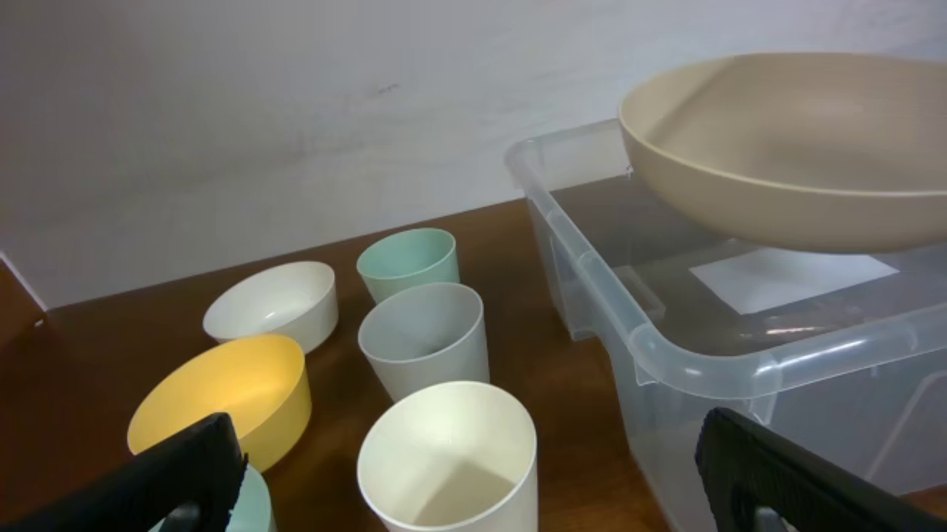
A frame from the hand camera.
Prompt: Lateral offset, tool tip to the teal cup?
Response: 0.05 meters to the left.

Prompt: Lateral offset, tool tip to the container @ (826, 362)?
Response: 0.10 meters to the right.

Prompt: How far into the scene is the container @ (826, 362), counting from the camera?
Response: Roughly 0.14 meters.

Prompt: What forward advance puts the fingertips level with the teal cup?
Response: Roughly 0.29 meters.

